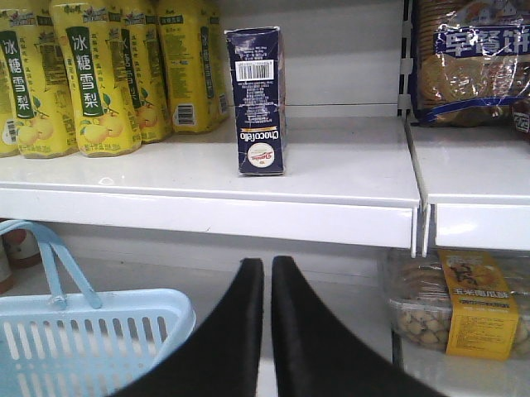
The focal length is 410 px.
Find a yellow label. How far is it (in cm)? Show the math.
Position in the image: (484, 320)
Edge pixels: (453, 306), (514, 301)
Apparent size = √((514 - 453)² + (306 - 301)²) = 61 px
True size ≈ 7.5 cm
Distance = focal length · true size / apparent size = 410 · 7.5 / 61 = 50.4 cm
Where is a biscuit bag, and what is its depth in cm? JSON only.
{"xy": [472, 45], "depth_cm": 46.6}
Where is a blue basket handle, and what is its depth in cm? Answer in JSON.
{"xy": [48, 240], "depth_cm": 40.7}
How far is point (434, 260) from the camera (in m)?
0.607
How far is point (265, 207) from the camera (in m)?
0.316
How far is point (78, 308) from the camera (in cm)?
42.7
